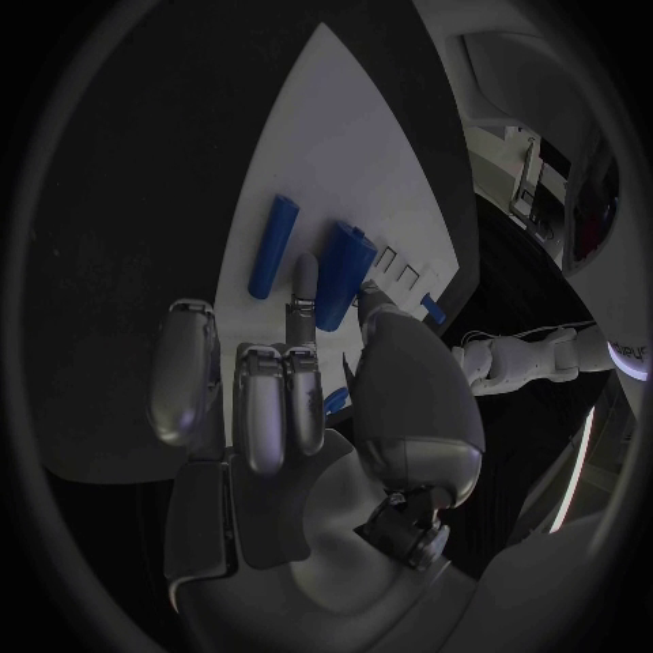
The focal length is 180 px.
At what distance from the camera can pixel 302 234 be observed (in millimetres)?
111

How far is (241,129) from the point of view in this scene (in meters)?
0.06

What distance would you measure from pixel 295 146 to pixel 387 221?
0.09 metres

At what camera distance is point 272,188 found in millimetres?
84

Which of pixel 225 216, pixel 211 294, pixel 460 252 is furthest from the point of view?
pixel 460 252

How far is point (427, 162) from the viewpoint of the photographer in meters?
0.12

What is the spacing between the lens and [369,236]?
0.14 metres

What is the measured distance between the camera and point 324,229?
116 millimetres

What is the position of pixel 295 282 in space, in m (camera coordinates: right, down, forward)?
(-0.017, -0.023, 0.119)

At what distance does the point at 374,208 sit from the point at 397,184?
0.088 ft

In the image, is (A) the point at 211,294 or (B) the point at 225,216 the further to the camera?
(A) the point at 211,294

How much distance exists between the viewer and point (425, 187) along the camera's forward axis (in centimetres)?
13.6

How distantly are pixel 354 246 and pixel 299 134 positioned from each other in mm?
60

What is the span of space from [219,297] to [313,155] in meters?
0.09

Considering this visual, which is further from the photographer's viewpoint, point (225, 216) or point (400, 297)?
point (400, 297)

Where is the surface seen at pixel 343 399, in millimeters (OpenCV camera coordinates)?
(41, 111, 334)

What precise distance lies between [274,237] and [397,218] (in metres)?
0.11

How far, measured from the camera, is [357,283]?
11.9cm

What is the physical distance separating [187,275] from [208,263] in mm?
15

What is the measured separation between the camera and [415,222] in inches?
6.21

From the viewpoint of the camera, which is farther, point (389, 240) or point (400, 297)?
point (400, 297)

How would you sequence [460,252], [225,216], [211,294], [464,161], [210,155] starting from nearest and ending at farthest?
1. [210,155]
2. [225,216]
3. [211,294]
4. [464,161]
5. [460,252]

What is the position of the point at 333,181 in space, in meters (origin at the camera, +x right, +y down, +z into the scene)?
(0.008, -0.070, 0.099)
